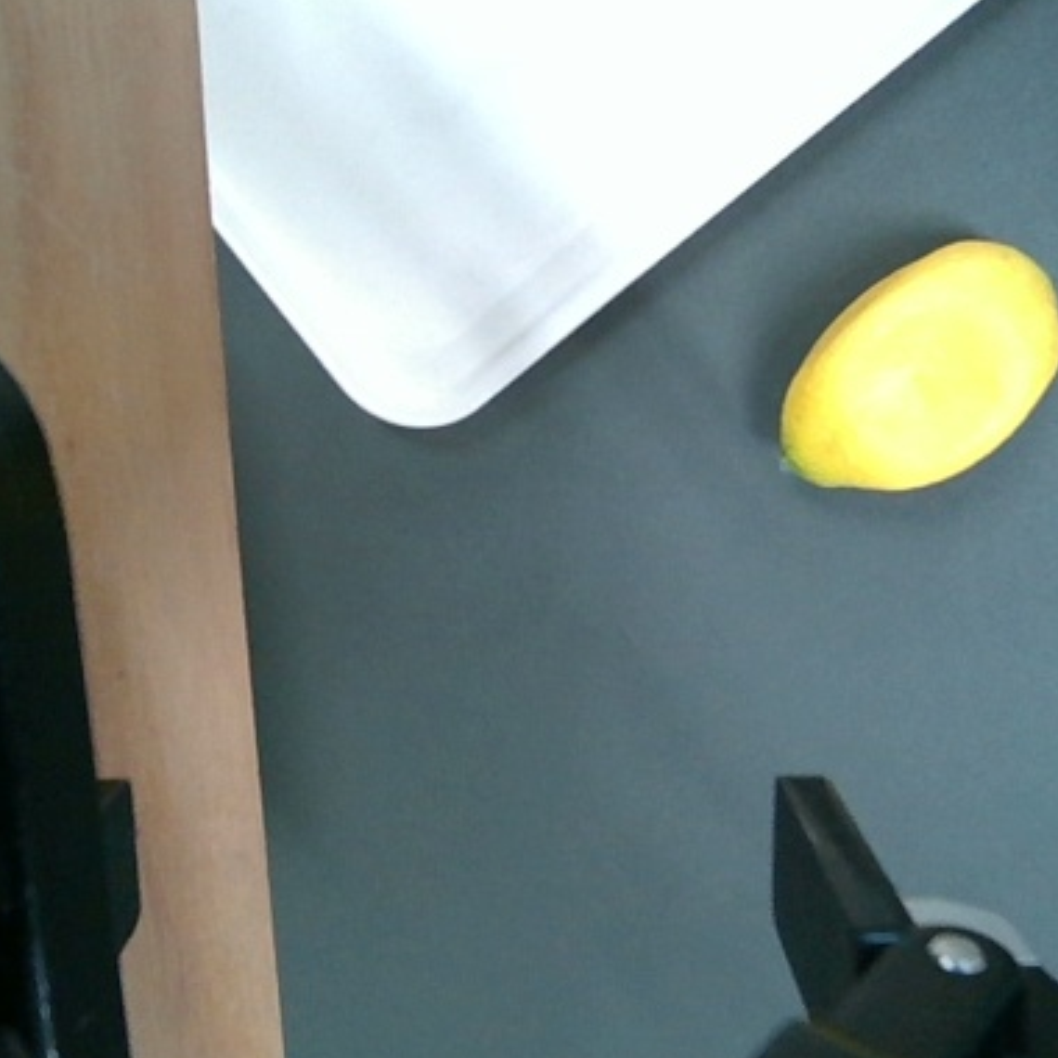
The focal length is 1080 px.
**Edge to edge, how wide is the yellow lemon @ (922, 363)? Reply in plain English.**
Approximately 56 millimetres.

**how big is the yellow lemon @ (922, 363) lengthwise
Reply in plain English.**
It's 84 millimetres long.

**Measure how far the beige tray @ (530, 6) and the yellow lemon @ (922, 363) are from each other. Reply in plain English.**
That's roughly 159 millimetres.

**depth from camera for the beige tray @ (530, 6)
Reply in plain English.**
Around 329 millimetres.

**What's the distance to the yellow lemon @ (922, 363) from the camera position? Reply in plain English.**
288 millimetres, roughly.

